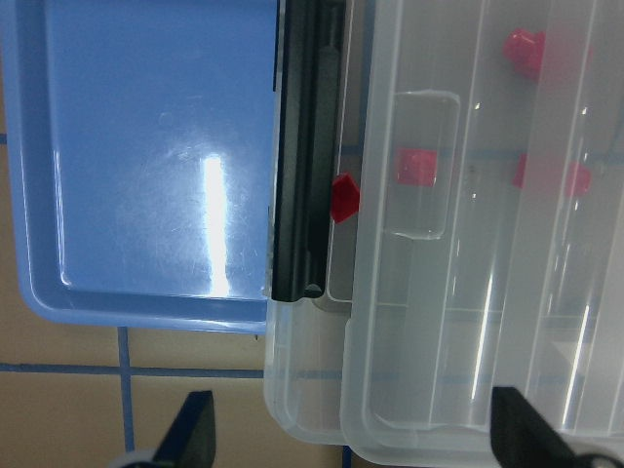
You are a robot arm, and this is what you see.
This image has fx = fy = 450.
(1) Check whether the distance from the camera to the surface at (234, 408) exceeds 0.6 meters. (Y/N)
Solution: N
(2) Camera distance of the surface at (184, 437), in meters?
Solution: roughly 0.116 meters
(3) which of the surface at (194, 92) and the surface at (267, 278) does the camera see from farther away
Solution: the surface at (194, 92)
(4) Looking at this photo, what's the depth of the surface at (153, 357), in meters?
Solution: roughly 0.468 meters
(5) Say whether the surface at (190, 316) is located less than 0.7 meters from the camera that shot this. (Y/N)
Solution: Y
(6) Looking at this photo, what's the depth of the surface at (127, 298), in meters?
Solution: roughly 0.445 meters
(7) How far does the surface at (184, 437) sit from the surface at (190, 316), in meters?
Solution: roughly 0.332 meters
